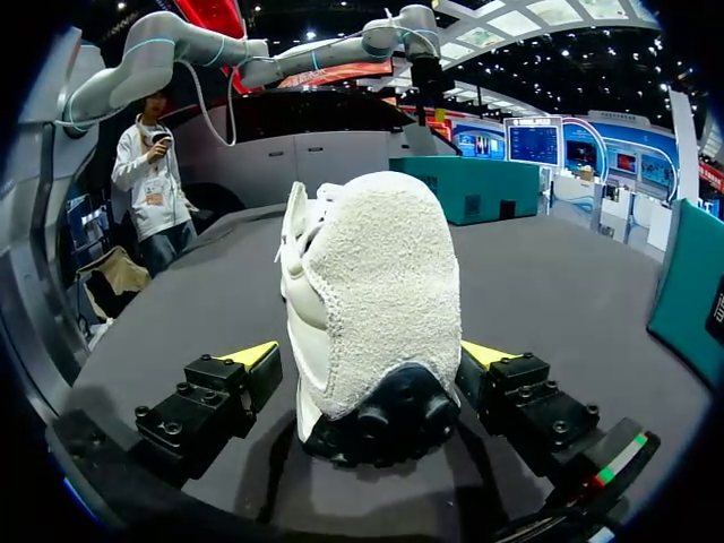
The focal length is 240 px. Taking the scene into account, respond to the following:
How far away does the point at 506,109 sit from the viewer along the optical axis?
17.797 ft

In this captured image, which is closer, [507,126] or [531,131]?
[531,131]

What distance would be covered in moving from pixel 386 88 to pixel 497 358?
6507 millimetres

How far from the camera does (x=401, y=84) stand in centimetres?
489.9

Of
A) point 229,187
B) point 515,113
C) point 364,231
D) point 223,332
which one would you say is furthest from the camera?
point 515,113

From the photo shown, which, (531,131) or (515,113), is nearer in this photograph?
(531,131)

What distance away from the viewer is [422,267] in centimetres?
6.7

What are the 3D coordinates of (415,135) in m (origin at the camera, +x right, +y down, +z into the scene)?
(0.198, -0.511, 0.875)

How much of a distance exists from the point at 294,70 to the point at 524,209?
2.422ft

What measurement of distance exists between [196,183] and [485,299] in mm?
2852

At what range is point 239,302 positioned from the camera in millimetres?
247

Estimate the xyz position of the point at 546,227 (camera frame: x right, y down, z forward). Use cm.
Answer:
(40.5, -7.3, 42.7)

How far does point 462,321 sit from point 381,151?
269.2 centimetres

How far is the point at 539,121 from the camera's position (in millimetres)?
4668

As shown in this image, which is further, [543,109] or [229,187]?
[543,109]

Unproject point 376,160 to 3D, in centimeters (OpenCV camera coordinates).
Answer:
(10.0, -113.9, 256.9)

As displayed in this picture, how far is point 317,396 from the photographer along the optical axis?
0.258 feet

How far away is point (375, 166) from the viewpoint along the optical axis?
8.506 feet

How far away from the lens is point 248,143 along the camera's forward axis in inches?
82.86

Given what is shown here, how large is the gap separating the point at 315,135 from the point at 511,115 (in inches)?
273.71

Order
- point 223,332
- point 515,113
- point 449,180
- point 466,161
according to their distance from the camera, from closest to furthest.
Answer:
point 223,332 → point 466,161 → point 449,180 → point 515,113

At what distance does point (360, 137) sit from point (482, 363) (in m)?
2.741

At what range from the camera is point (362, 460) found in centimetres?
8.5
